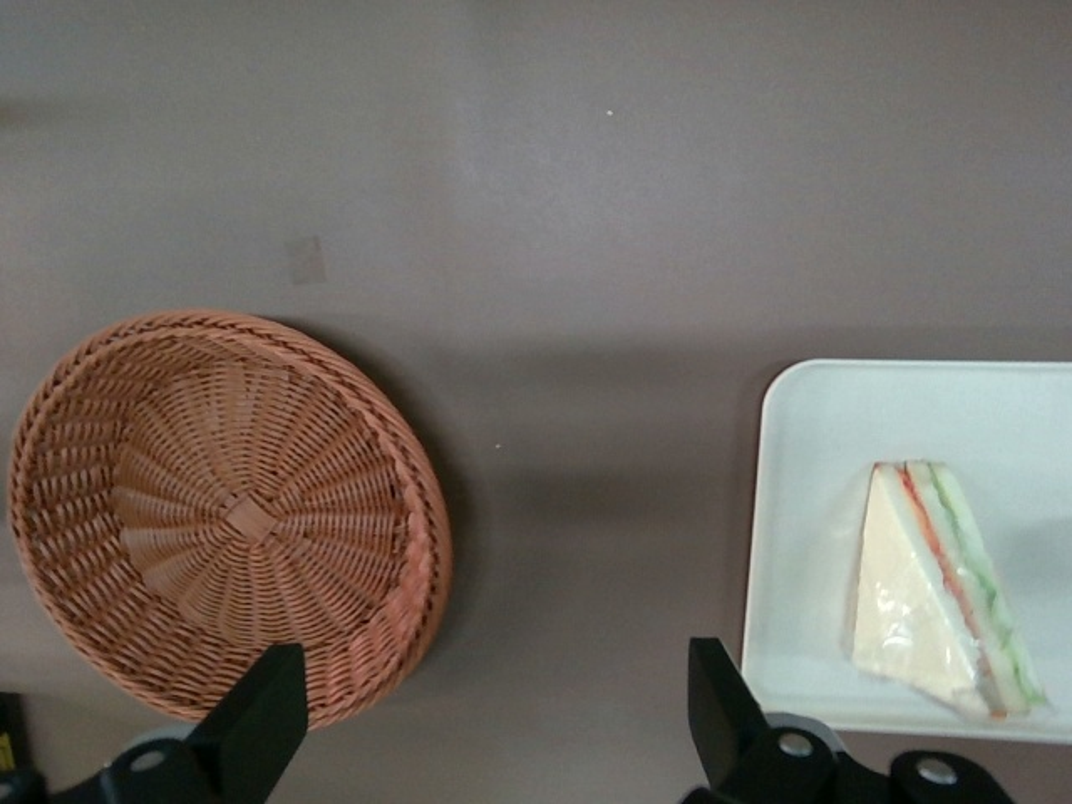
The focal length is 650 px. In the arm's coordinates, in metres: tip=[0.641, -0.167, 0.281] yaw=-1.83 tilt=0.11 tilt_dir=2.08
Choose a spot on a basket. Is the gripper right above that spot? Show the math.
Basket: pixel (221, 494)
Going straight down, the gripper lands at: (553, 388)
Offset right in the image ~ -0.237 m
Offset up in the image ~ -0.075 m
Image right, in the arm's axes = (cos(yaw), sin(yaw)) = (cos(-1.83), sin(-1.83)) = (-0.256, -0.967)
Image up, in the arm's axes = (-sin(yaw), cos(yaw)) = (0.967, -0.256)
Move = offset right * image right + offset up * image up = -0.237 * (-0.256, -0.967) + (-0.075) * (0.967, -0.256) = (-0.012, 0.248) m
New position = tip + move = (0.641, -0.167) + (-0.012, 0.248) = (0.629, 0.081) m
Distance to move = sqrt((-0.012)**2 + 0.248**2) = 0.248 m
Lined up (within 0.02 m)? 0.248 >= 0.02, so no
